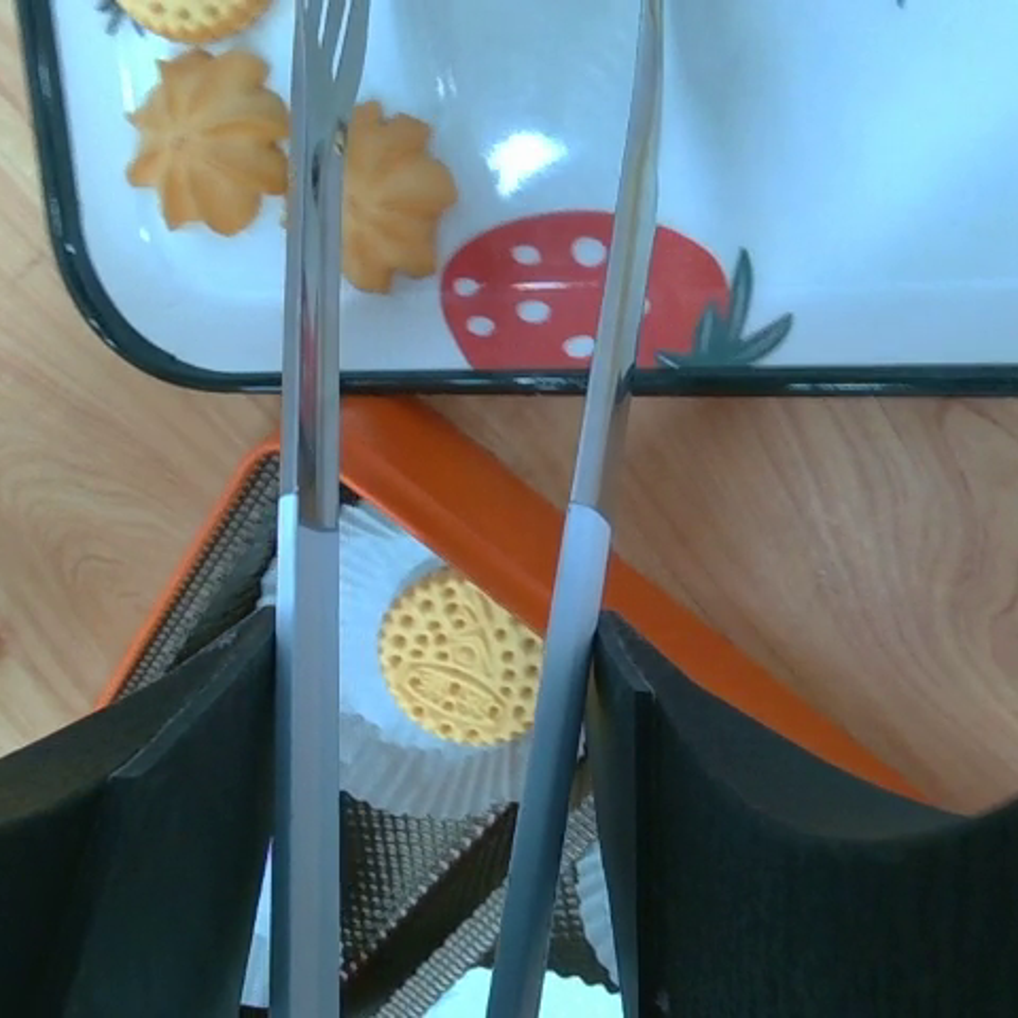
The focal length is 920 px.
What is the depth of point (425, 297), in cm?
22.4
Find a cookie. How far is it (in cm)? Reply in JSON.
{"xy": [211, 121], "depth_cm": 22.0}
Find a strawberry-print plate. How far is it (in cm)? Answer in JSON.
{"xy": [1004, 196], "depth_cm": 18.8}
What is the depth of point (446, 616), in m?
0.234
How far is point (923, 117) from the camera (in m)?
0.189
